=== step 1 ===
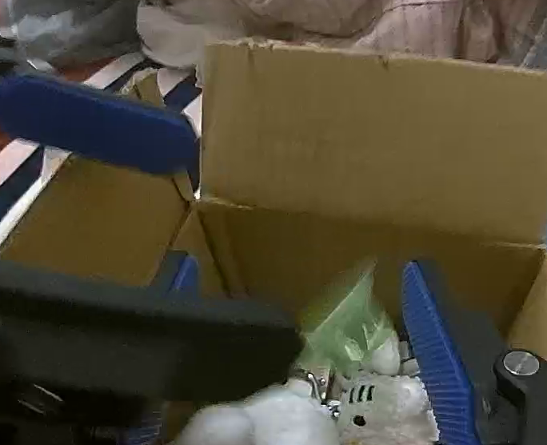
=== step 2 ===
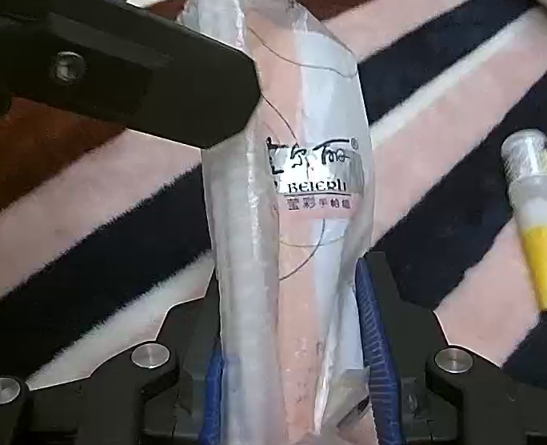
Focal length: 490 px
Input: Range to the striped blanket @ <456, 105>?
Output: 220 millimetres
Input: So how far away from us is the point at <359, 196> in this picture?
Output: 116 millimetres
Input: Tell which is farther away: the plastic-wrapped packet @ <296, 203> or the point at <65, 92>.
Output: the plastic-wrapped packet @ <296, 203>
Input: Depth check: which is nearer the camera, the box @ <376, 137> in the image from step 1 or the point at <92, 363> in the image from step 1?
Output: the point at <92, 363> in the image from step 1
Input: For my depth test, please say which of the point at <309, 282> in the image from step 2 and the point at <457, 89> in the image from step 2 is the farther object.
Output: the point at <457, 89> in the image from step 2
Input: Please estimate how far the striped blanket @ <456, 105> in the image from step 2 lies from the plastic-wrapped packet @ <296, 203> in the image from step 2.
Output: 150 millimetres
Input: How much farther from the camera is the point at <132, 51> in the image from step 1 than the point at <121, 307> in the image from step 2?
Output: 349 millimetres
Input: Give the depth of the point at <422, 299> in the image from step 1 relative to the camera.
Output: 106 millimetres
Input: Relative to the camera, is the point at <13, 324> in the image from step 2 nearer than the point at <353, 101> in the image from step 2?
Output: no
